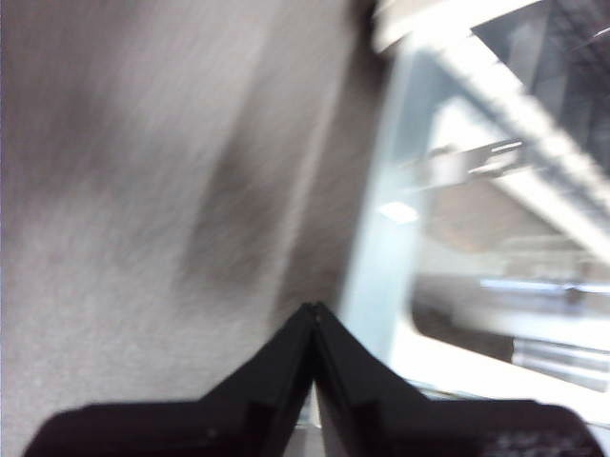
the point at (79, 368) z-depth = 5.9 in
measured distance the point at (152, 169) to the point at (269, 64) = 2.7 in
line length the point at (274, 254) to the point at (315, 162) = 1.9 in
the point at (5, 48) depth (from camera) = 5.3 in
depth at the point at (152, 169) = 6.3 in
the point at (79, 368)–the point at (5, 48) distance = 4.2 in
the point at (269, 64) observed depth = 7.4 in
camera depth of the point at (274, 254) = 7.6 in
